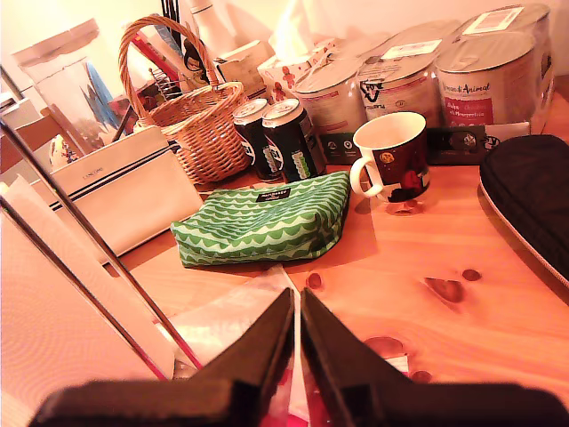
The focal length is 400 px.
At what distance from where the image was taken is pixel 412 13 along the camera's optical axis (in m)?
0.63

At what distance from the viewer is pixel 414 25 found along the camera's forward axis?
63.7 centimetres

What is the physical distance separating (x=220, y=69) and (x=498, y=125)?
49.2 cm

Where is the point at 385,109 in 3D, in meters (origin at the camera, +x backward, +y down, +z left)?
(-0.502, -0.132, -0.118)

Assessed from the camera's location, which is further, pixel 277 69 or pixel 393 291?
pixel 277 69

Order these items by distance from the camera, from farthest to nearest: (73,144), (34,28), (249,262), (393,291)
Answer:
(34,28) > (73,144) > (249,262) > (393,291)

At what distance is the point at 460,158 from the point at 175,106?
0.53 metres

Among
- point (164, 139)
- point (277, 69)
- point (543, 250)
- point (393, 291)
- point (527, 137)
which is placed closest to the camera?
point (543, 250)

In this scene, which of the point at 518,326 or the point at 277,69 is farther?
the point at 277,69

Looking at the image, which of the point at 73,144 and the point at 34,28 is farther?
the point at 34,28

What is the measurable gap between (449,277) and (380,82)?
0.816 ft

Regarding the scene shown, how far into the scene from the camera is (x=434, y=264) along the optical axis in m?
0.39

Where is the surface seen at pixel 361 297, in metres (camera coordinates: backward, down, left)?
(-0.386, 0.078, -0.068)

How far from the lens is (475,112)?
0.45 metres

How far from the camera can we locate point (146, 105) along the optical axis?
78.9 centimetres

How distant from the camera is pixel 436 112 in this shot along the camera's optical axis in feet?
1.62

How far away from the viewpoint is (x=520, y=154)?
15.82 inches

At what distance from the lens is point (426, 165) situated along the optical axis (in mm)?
472

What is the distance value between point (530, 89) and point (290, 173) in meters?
0.30

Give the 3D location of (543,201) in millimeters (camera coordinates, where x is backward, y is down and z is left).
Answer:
(-346, -12, -217)

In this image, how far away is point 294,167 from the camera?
1.834ft

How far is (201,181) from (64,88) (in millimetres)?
408

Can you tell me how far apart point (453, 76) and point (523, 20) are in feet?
0.43
